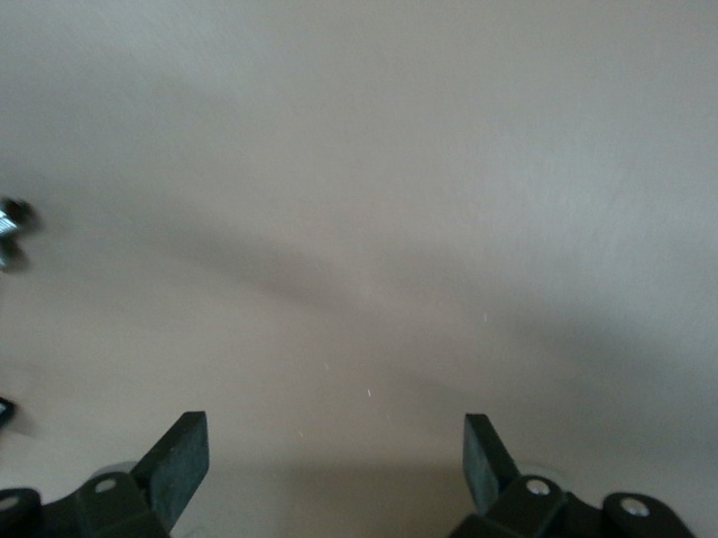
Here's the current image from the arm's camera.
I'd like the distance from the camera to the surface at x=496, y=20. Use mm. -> Approx. 245 millimeters
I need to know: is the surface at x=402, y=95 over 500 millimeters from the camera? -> No
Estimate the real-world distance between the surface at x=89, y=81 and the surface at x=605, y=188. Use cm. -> Approx. 31.7 centimeters
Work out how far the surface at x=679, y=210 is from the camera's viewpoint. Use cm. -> Approx. 27.5 centimeters
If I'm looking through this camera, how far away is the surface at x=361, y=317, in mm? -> Approx. 291 millimeters
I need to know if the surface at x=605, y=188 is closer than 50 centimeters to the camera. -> Yes
